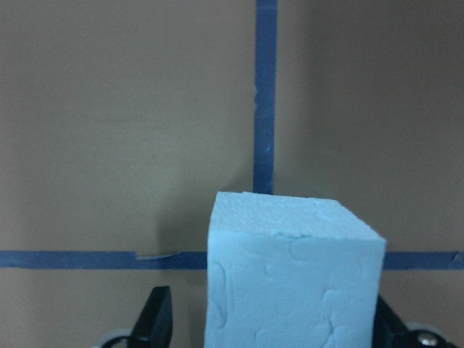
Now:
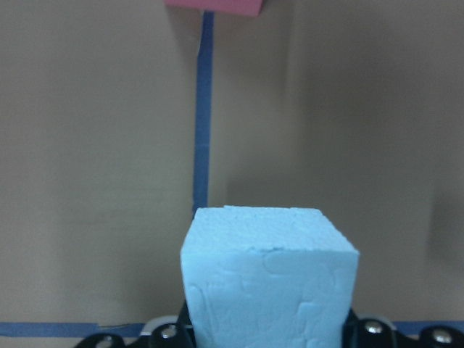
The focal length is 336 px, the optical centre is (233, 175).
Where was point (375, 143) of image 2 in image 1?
[454, 38]
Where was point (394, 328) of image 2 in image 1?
on the gripper
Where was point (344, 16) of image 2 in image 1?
out of view
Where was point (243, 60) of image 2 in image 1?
out of view
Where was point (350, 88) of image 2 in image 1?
out of view
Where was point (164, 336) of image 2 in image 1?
on the gripper
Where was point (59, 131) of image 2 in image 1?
[63, 29]
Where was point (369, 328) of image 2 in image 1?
on the gripper
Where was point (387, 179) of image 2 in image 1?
out of view
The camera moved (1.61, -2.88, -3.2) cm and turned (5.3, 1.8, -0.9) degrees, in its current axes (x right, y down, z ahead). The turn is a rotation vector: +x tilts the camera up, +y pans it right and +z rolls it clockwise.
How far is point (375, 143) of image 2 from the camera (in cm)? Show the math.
In image 1: (454, 38)
Lens distortion: small
Without the rotation = (454, 38) rotated by (-5.3, -1.8, 0.9) degrees = (434, 78)
Shift in y = 78 - 143 = -65 px
Pixels from centre = 78 - 175 = -97 px
Depth = (focal length × move down - pixels from centre × move ahead) / shift = (336 × (-2.88) - (-97) × (-3.2)) / (-65) = (-967.68 - 310.4) / (-65) = -1278.08 / (-65) = 19.7 cm
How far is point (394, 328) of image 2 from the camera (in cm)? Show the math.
In image 1: it moves with the camera, so can't triangulate
Depth ≈ 10.9 cm
